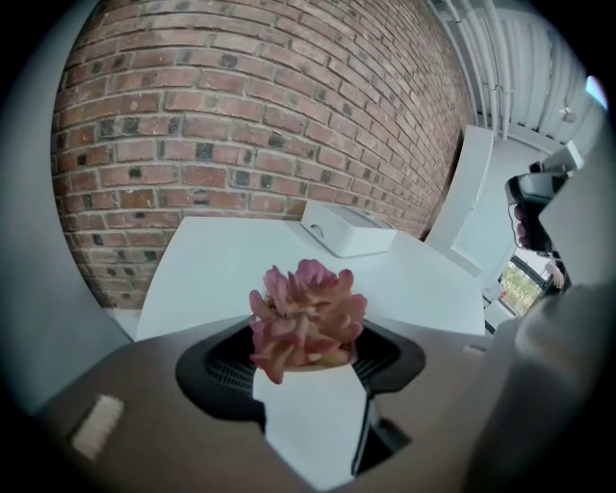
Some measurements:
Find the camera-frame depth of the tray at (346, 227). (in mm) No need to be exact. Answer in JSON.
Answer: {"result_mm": 310}
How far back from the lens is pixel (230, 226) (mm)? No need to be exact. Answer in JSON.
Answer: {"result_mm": 340}
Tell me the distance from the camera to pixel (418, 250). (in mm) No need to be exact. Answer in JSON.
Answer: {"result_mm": 613}
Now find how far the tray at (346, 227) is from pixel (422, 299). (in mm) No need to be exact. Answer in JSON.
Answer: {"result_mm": 250}
